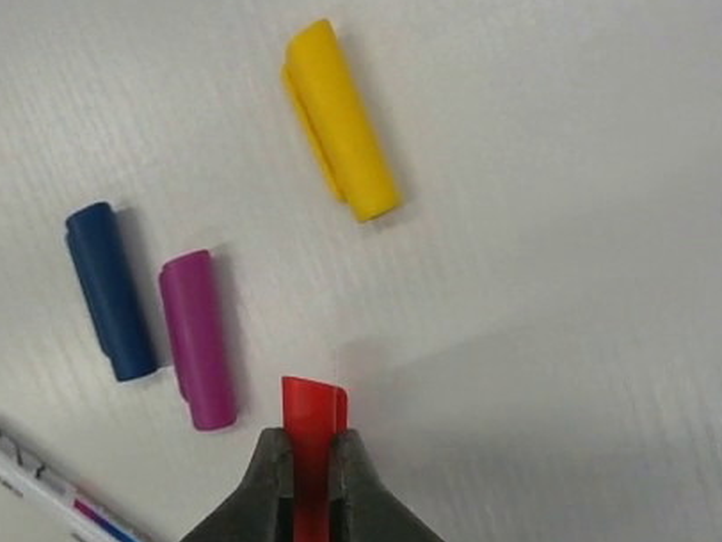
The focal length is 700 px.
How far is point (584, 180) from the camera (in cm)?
15.0
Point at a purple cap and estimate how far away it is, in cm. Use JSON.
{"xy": [187, 281], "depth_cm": 16.0}
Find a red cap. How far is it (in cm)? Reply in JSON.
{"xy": [313, 406], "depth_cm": 14.1}
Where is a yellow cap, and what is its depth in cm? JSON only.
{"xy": [317, 77], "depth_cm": 14.6}
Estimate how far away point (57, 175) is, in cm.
16.9
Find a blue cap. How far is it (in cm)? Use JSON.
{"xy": [91, 228], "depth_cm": 16.1}
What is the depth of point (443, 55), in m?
0.150
